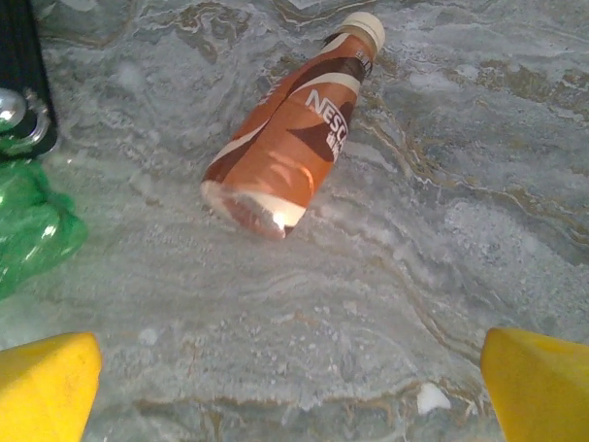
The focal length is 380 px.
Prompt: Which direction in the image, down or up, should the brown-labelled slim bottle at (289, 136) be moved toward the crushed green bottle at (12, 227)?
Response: Down.

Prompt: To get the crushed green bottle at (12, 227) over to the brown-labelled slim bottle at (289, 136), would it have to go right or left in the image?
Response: Right.

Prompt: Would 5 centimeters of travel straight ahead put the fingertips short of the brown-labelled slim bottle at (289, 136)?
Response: Yep.

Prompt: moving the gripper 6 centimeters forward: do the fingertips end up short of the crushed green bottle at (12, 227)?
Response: Yep.

